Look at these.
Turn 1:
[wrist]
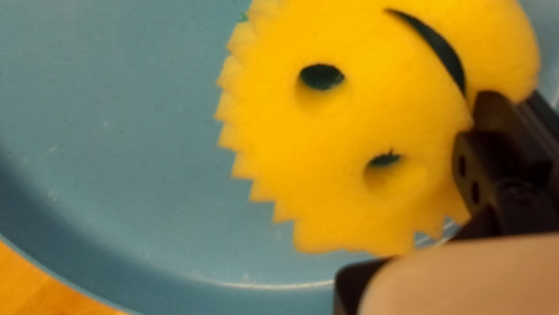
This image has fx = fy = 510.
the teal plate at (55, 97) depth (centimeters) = 20
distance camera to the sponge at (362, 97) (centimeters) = 15
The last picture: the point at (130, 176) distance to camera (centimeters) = 21
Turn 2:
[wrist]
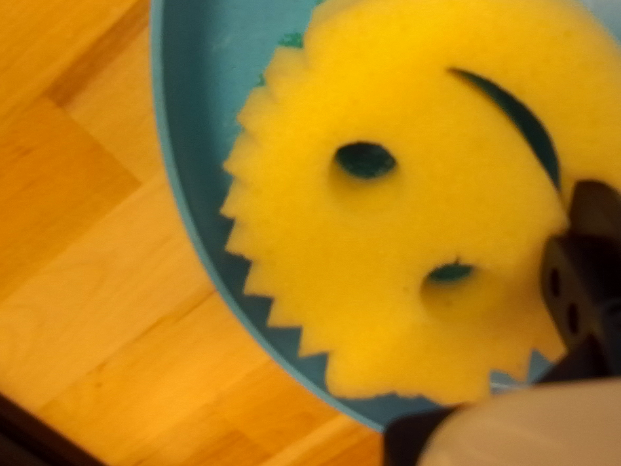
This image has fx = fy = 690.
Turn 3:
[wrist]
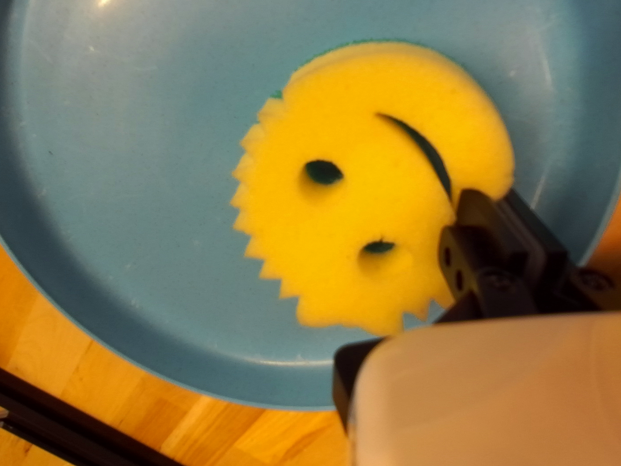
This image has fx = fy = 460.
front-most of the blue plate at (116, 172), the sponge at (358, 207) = sponge
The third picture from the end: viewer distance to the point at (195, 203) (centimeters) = 22
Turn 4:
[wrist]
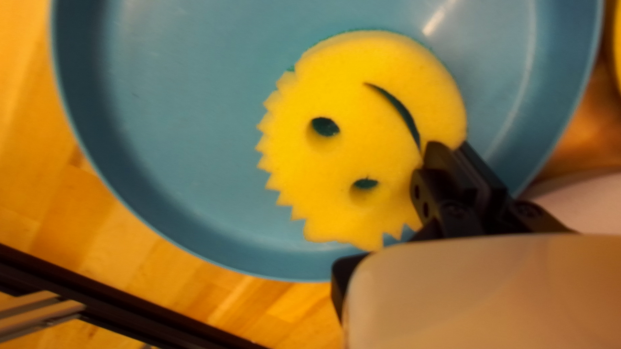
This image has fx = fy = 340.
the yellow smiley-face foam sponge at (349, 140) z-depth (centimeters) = 15
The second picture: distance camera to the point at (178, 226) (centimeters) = 20
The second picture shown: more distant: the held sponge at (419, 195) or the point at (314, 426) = point at (314, 426)
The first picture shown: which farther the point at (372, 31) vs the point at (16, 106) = point at (16, 106)
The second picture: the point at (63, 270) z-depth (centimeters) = 21
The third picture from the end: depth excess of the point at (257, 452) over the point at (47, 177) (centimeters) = 6
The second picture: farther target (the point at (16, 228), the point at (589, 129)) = point at (16, 228)
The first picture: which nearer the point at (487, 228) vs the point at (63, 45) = point at (487, 228)
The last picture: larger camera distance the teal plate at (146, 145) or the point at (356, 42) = teal plate at (146, 145)
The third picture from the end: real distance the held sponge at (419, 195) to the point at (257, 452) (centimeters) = 14
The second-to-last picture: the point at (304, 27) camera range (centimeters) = 17
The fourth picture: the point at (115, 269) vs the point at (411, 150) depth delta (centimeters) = 10
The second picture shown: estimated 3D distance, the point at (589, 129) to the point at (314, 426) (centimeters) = 15
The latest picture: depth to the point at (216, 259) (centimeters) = 22
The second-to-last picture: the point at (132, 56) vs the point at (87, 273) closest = point at (132, 56)
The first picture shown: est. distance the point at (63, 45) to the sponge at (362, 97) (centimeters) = 11
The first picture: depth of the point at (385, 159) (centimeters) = 17
